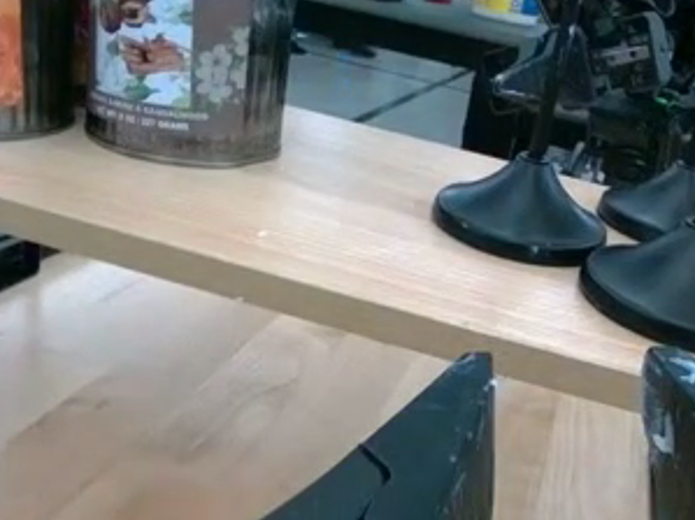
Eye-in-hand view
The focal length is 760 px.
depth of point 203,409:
40.3cm
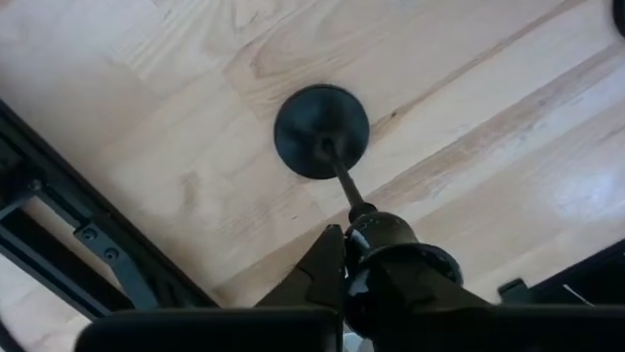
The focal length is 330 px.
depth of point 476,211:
27.4cm
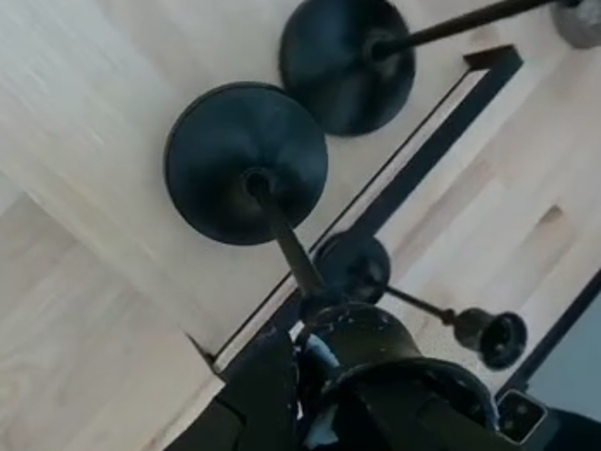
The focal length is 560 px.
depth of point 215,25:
24.4cm
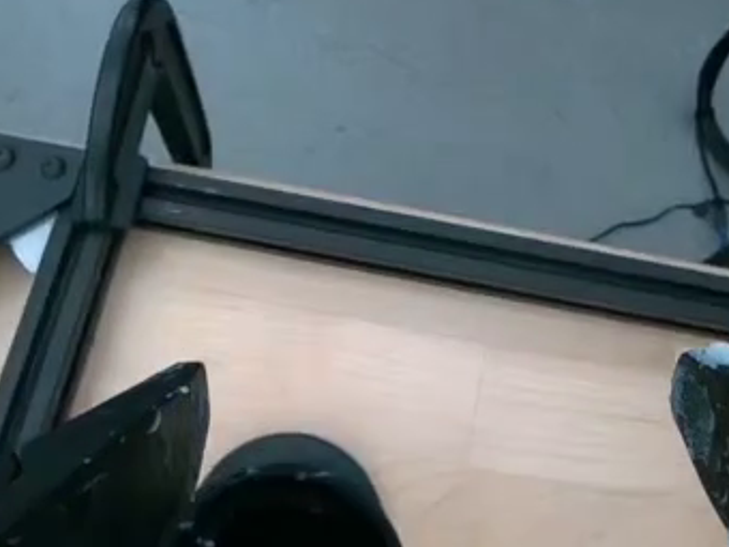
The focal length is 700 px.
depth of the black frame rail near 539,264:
26.4cm
